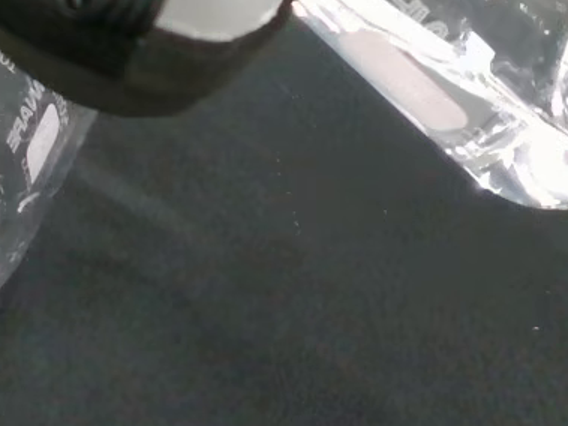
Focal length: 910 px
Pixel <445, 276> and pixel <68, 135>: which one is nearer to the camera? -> pixel <68, 135>
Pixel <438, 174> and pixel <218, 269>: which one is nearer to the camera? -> pixel <218, 269>
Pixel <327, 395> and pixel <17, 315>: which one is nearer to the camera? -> pixel <17, 315>
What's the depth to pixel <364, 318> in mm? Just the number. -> 276
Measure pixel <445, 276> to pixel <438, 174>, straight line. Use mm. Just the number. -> 52
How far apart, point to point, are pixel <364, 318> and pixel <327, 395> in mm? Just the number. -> 34
